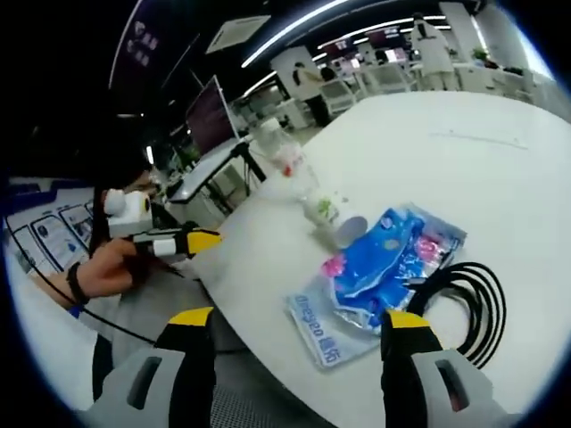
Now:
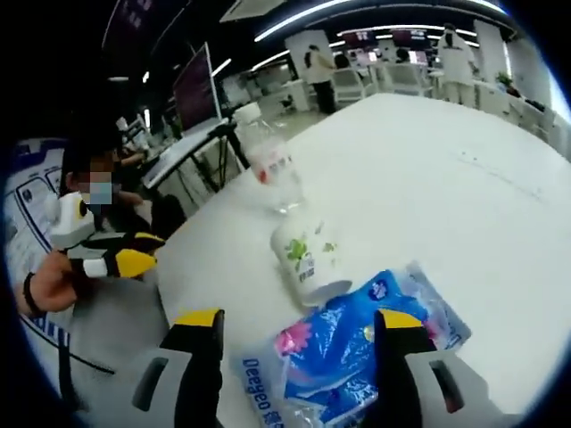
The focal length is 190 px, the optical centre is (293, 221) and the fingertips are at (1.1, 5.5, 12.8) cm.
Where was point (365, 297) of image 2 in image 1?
[379, 229]
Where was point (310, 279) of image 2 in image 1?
[337, 219]
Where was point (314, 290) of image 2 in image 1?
[341, 225]
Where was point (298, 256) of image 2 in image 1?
[326, 208]
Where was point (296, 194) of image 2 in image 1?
[314, 184]
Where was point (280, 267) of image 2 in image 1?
[314, 229]
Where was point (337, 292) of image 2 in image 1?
[358, 234]
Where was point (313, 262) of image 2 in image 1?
[336, 208]
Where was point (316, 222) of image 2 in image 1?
[334, 190]
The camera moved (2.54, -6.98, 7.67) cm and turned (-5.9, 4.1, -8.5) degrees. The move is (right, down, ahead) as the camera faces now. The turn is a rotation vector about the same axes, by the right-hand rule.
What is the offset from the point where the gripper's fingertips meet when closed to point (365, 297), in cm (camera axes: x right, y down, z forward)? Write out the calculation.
Match in image 1: (379, 229)
Lens distortion: too large to triangulate
Depth by eye: about 15.7 cm
Right of the camera: about 6.6 cm
Down from the camera: about 7.0 cm
From the fingertips = (right, down, depth) - fingertips = (6.6, 7.0, 15.7) - (1.1, 5.5, 12.8) = (5.5, 1.5, 2.9) cm
Would the fingertips close on that exact spot? no
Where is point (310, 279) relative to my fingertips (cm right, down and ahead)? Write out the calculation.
Match in image 1: (337, 219)
Lens distortion: small
With the camera's turn undone = (337, 219) rotated by (5.9, -4.1, 8.5) degrees = (324, 205)
Disparity in y = 205 - 279 = -74 px
Pixels from centre = 205 - 221 = -16 px
Depth = (focal length * move down - pixels from centre * move ahead) / disparity = (190 * (-6.98) - (-16) * 7.67) / (-74) = (-1326.2 - (-122.72)) / (-74) = -1203.48 / (-74) = 16.3 cm
Right of the camera: about 1.5 cm
Down from the camera: about 5.2 cm
From the fingertips = (right, down, depth) - fingertips = (1.5, 5.2, 16.3) - (1.1, 5.5, 12.8) = (0.4, -0.3, 3.5) cm
Would the fingertips close on that exact spot? no
